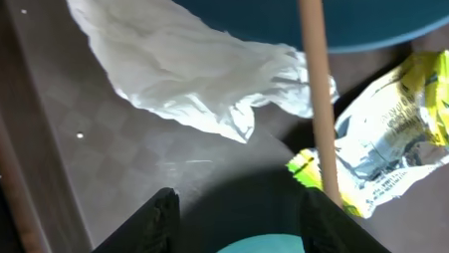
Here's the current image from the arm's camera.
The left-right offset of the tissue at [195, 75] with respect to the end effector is 15 millimeters left.
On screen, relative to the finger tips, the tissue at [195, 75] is higher.
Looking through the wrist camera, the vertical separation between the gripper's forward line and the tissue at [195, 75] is 22 millimeters up.
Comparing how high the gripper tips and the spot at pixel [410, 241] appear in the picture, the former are higher.
